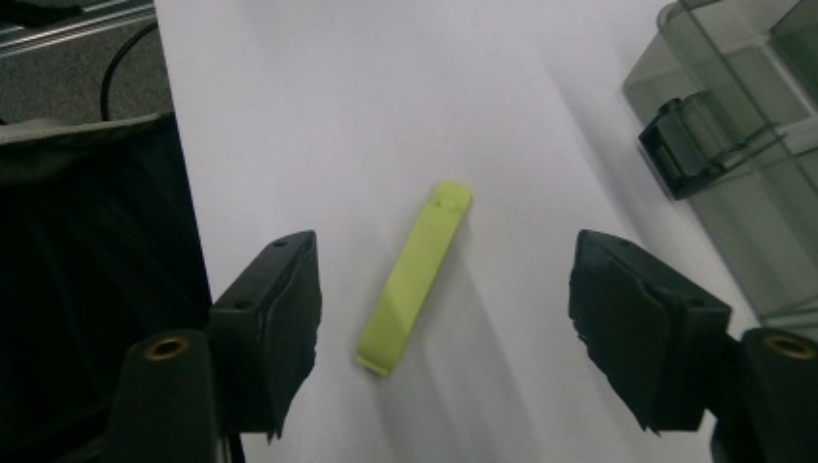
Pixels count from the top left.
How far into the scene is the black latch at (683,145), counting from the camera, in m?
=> Approx. 0.126 m.
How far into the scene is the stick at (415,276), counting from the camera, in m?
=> Approx. 0.128 m.
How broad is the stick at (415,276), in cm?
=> Approx. 1.2 cm.
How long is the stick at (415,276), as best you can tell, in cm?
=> Approx. 6.8 cm.
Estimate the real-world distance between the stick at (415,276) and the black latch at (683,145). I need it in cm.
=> Approx. 9.0 cm.
